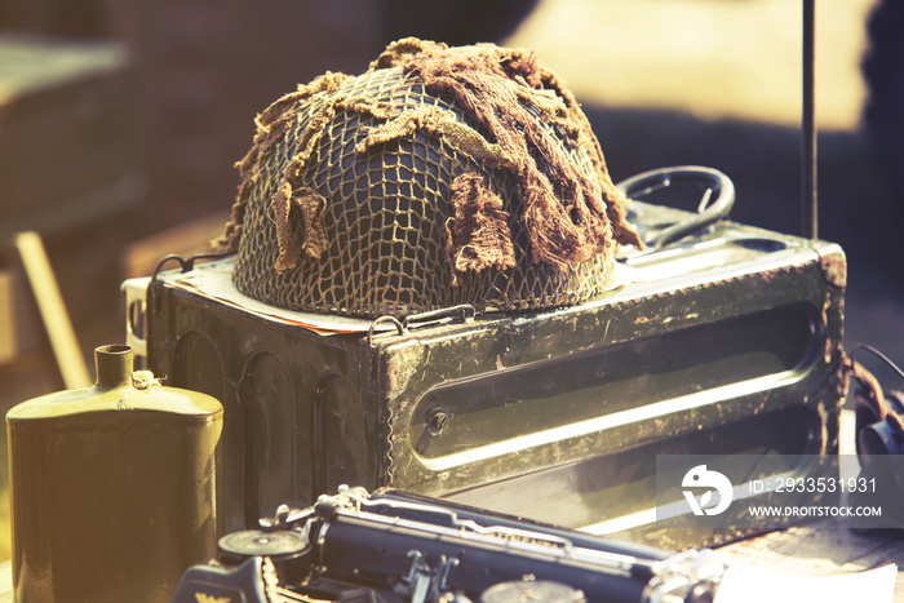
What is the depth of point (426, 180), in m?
2.779
